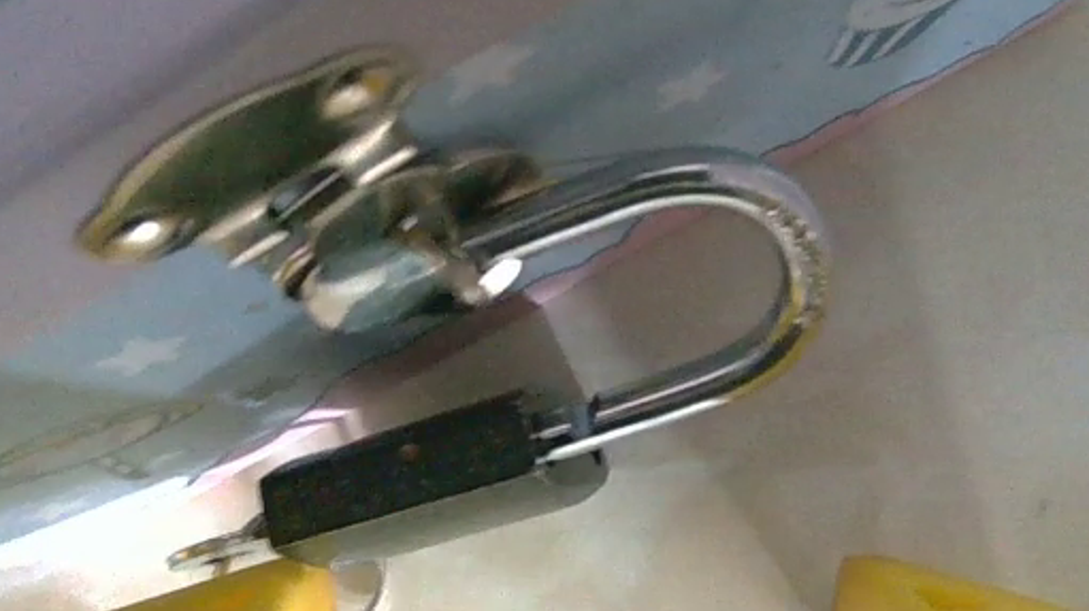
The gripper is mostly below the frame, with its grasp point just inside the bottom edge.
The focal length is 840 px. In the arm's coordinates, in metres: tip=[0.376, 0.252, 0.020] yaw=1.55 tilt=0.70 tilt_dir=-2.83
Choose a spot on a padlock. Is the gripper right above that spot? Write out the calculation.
Padlock: pixel (433, 473)
Spot straight below the gripper: (605, 587)
Offset right in the picture ~ -0.013 m
Offset up in the picture ~ 0.015 m
Picture right, in the arm's axes = (cos(yaw), sin(yaw)) = (cos(1.55), sin(1.55)) = (0.021, 1.000)
Picture up, in the arm's axes = (-sin(yaw), cos(yaw)) = (-1.000, 0.021)
Move = offset right * picture right + offset up * picture up = -0.013 * (0.021, 1.000) + 0.015 * (-1.000, 0.021) = (-0.015, -0.013) m
New position = tip + move = (0.376, 0.252) + (-0.015, -0.013) = (0.361, 0.239) m
Length of the move = sqrt((-0.015)**2 + (-0.013)**2) = 0.01985 m
Lined up (within 0.02 m)? 0.01985 < 0.02, so yes
